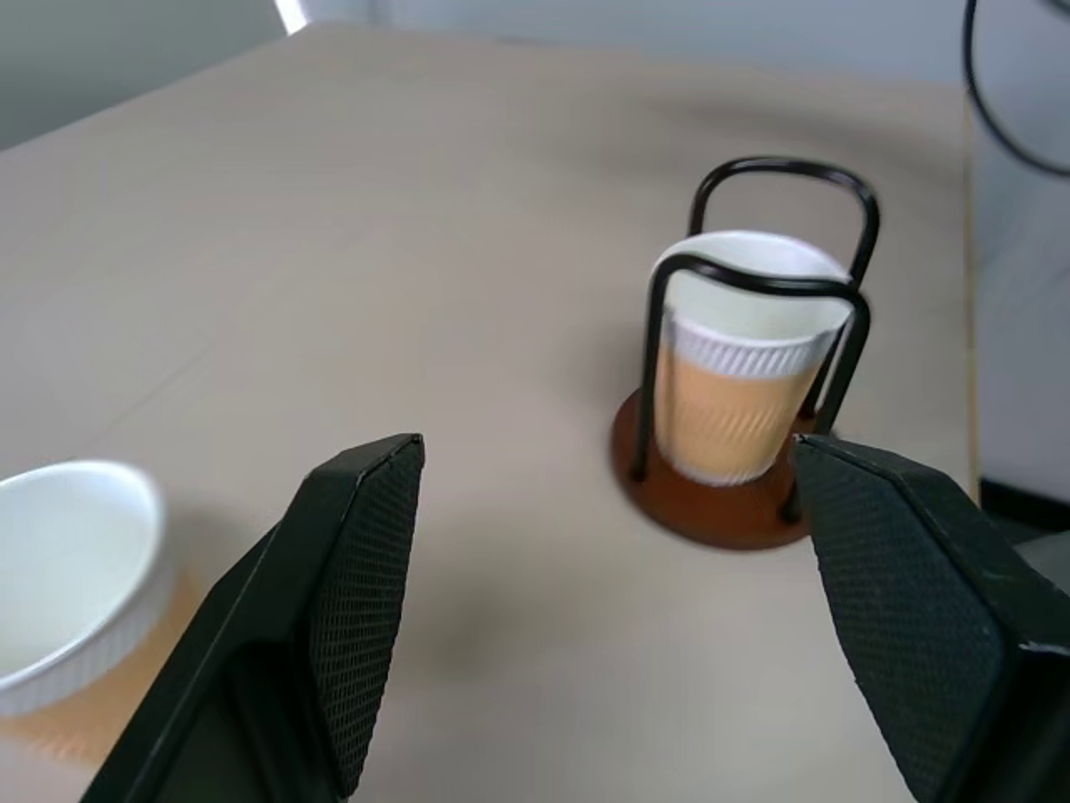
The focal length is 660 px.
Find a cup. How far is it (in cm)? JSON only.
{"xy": [57, 706], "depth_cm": 16.4}
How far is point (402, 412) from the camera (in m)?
0.336
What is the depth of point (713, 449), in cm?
25.8
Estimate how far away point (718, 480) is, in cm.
27.3
